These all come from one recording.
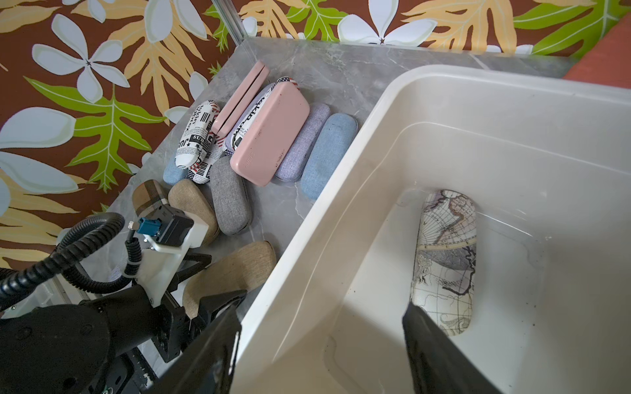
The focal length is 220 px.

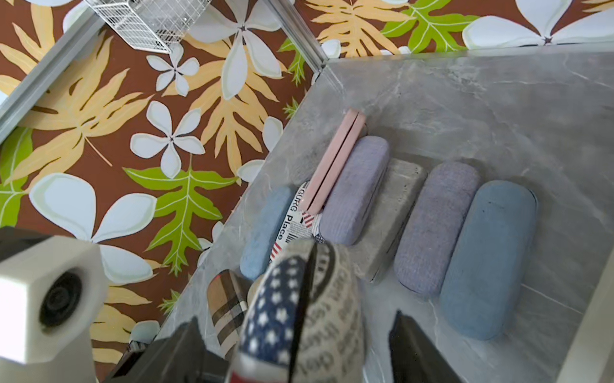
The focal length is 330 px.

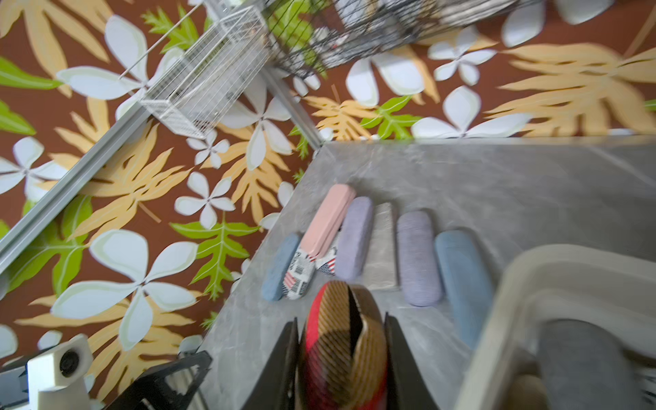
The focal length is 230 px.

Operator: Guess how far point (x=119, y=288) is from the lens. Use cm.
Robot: 51.4
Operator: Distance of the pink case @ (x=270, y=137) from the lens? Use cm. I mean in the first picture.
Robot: 36.2
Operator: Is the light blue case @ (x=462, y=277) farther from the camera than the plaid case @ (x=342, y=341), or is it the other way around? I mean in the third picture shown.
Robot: light blue case
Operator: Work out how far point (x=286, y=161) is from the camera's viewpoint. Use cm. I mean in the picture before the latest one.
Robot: 68.0
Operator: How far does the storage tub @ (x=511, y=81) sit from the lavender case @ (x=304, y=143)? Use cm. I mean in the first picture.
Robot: 28.0
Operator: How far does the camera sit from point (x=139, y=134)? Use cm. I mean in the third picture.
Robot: 49.7
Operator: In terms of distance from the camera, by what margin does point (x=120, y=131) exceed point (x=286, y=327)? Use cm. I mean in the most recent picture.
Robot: 36.6
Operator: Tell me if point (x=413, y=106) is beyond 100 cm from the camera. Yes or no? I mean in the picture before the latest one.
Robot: no
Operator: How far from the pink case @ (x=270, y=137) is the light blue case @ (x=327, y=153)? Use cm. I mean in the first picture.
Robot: 9.8
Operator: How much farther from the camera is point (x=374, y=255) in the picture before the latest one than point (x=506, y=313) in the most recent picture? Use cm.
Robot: 25.2
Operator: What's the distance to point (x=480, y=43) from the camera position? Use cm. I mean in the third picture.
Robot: 36.5
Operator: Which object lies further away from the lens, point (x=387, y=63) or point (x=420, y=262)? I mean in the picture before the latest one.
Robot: point (x=387, y=63)
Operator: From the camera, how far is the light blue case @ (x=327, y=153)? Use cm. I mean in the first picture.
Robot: 37.6
